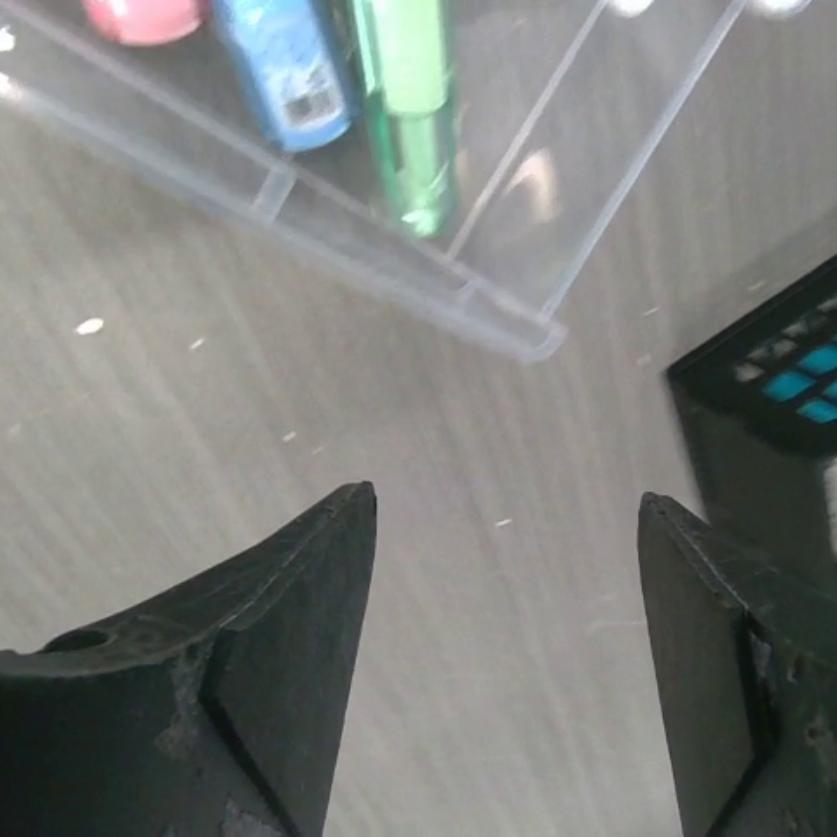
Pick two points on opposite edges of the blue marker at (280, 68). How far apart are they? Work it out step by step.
Physical span ≈ 2.7 cm
Edges: (243, 85), (337, 43)
Apparent span = sqrt((337 - 243)^2 + (85 - 43)^2) = 103 px
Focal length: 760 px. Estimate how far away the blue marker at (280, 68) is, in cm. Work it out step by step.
Distance = focal length * physical span / apparent span = 760 * 2.7 / 103 = 19.9 cm
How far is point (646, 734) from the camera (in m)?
0.451
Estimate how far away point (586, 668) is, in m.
0.395
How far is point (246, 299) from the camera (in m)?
0.232
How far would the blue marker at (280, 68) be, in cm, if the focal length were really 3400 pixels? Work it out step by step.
Distance = focal length * physical span / apparent span = 3400 * 2.7 / 103 = 89.1 cm
